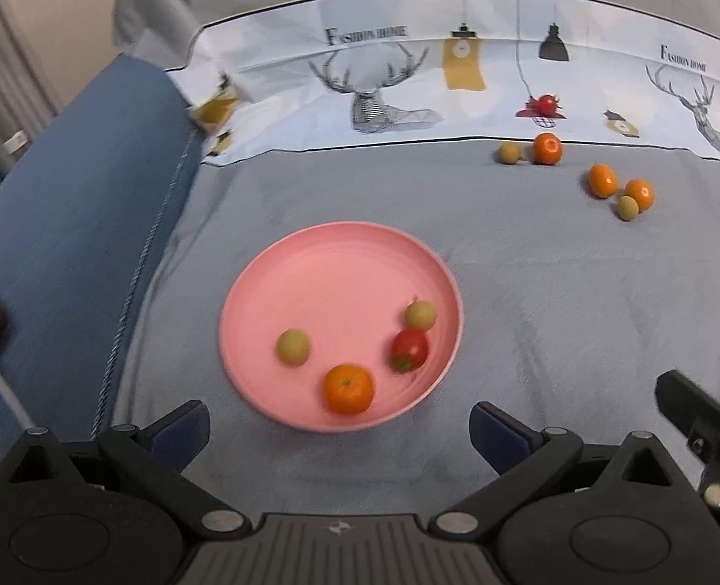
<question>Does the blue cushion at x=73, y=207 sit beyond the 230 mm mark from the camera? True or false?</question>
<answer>true</answer>
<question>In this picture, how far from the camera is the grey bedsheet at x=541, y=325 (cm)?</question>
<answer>32.2 cm</answer>
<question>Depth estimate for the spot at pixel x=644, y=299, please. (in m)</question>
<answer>0.324 m</answer>
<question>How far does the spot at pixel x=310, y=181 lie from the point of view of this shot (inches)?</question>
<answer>18.1 in</answer>
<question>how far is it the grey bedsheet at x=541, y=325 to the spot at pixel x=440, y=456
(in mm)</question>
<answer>144 mm</answer>
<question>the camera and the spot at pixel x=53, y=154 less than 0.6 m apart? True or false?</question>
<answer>true</answer>
